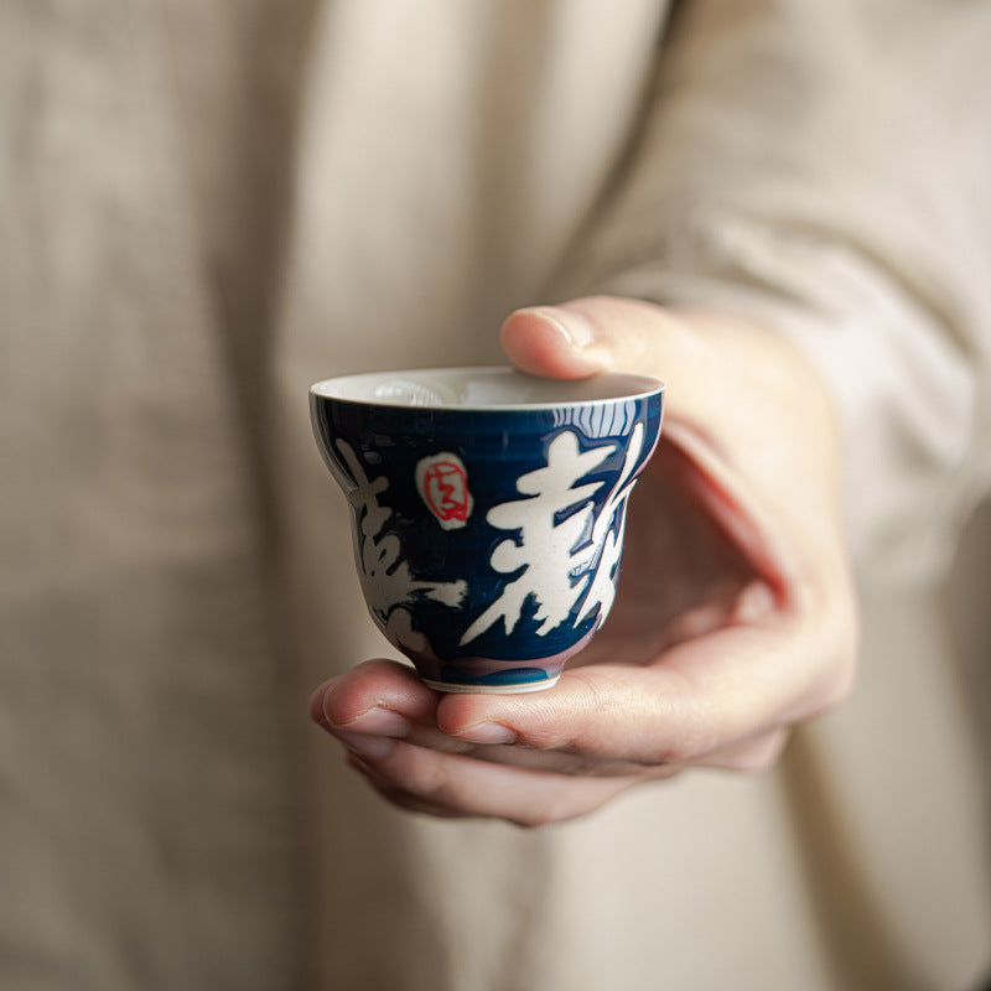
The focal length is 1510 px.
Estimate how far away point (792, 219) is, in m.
0.389
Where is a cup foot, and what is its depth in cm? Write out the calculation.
Pixel: (492, 688)
Endpoints: (429, 688), (556, 683)
Apparent size = sqrt((556 - 429)^2 + (688 - 683)^2) = 127 px
True size ≈ 2.5 cm
Depth = focal length * true size / apparent size = 1510 * 2.5 / 127 = 29.7 cm
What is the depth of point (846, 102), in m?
0.405
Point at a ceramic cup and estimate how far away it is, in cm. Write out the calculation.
Pixel: (486, 512)
Endpoints: (461, 368), (520, 690)
Apparent size = sqrt((520 - 461)^2 + (690 - 368)^2) = 327 px
True size ≈ 6.2 cm
Depth = focal length * true size / apparent size = 1510 * 6.2 / 327 = 28.6 cm
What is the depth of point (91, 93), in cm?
39.2
